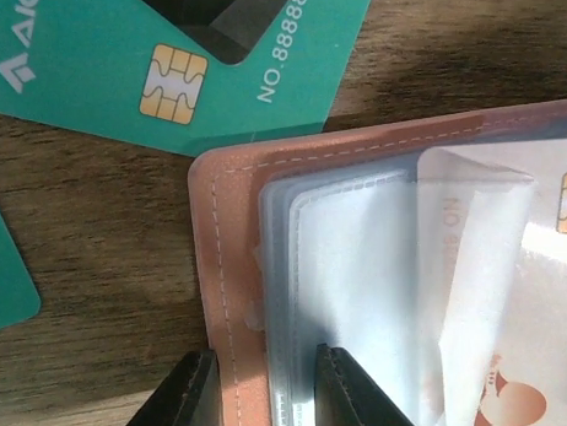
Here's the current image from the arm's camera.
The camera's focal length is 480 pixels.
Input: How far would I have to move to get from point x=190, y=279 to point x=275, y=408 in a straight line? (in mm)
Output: Looks like 33 mm.
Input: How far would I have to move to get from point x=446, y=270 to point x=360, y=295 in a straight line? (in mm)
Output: Looks like 16 mm.
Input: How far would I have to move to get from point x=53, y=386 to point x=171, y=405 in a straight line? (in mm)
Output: Looks like 35 mm.
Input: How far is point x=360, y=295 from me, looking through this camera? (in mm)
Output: Roughly 89 mm from the viewpoint.
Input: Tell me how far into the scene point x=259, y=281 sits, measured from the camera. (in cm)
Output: 8.9 cm.
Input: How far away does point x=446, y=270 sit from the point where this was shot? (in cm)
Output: It's roughly 8.9 cm from the lens.
